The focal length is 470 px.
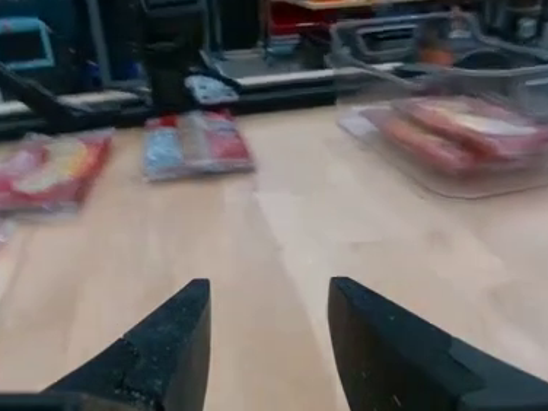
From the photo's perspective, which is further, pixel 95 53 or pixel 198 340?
pixel 95 53

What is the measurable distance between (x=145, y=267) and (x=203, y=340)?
24.3 cm

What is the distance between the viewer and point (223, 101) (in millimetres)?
581

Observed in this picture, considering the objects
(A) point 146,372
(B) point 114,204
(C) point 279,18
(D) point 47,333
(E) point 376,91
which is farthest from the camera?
(C) point 279,18

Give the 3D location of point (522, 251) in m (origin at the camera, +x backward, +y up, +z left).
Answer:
(-0.333, -0.031, -0.164)

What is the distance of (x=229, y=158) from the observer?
1.480 feet

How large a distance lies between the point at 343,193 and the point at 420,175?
7.5cm

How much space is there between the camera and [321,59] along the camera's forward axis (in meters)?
2.809

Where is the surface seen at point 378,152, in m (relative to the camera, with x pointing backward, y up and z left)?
(-0.482, 0.052, -0.101)

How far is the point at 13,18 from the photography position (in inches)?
84.42

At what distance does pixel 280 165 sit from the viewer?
1.509 feet

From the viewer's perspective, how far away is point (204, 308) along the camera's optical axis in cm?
8.8

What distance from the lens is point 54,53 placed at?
7.434 ft

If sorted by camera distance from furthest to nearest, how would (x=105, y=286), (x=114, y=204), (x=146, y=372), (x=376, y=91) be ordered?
(x=376, y=91) > (x=114, y=204) > (x=105, y=286) > (x=146, y=372)

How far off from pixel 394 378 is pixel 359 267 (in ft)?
0.803

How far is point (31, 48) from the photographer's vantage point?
86.03 inches

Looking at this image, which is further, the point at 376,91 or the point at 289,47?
the point at 289,47

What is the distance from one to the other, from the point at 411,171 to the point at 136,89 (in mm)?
386

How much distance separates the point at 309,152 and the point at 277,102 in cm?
13.8

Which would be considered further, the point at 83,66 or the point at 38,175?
the point at 83,66

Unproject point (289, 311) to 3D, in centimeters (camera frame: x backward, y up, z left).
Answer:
(-28.0, -6.2, -0.8)

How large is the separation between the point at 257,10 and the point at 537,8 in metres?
1.982

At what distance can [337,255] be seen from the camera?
0.329 metres
